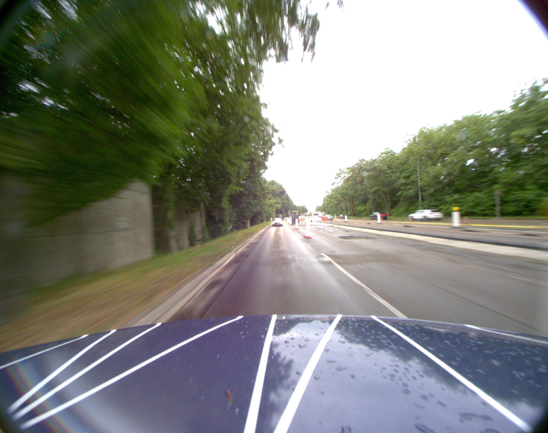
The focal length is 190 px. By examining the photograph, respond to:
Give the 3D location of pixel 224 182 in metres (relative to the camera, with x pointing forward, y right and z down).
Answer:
(14.19, -3.71, -2.63)

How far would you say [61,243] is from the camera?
5.62m

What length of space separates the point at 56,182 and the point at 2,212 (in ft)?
13.3

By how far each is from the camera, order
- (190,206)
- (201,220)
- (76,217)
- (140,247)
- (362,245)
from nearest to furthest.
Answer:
(76,217) → (140,247) → (362,245) → (190,206) → (201,220)

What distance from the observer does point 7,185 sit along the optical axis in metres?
2.66

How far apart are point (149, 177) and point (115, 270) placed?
14.4 feet

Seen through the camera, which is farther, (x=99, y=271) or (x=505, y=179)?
(x=505, y=179)

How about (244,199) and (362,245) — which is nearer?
(362,245)

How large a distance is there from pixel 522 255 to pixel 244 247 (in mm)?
10714

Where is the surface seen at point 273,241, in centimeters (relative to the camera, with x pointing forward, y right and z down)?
(1279, -8, 153)

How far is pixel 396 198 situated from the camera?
43.7 meters

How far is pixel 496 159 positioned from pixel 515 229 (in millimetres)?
17626

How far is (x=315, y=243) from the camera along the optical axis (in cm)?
1126

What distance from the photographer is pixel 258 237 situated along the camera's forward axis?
640 inches

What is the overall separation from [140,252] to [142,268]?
1.64 metres

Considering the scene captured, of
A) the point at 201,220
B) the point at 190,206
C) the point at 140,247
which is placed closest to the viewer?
the point at 140,247

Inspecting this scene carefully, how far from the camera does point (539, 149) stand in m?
23.1

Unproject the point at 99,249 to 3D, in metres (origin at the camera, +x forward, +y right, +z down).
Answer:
(6.25, -5.72, 0.99)

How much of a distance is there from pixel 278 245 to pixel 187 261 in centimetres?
552

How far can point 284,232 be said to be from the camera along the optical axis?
20.0m

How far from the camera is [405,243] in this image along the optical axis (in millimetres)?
10128

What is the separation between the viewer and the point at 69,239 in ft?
18.8

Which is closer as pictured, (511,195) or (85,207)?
(85,207)
